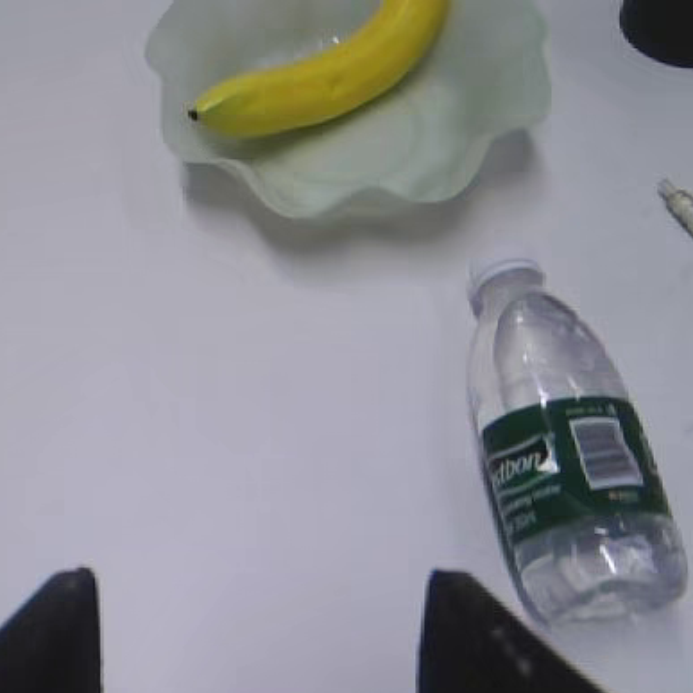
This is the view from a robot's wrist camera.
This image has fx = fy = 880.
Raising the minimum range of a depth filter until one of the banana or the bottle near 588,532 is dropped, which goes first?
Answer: the bottle
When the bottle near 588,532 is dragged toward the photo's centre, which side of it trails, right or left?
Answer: right
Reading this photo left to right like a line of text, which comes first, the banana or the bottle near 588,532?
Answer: the banana
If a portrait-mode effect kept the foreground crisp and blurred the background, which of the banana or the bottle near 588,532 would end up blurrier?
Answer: the banana
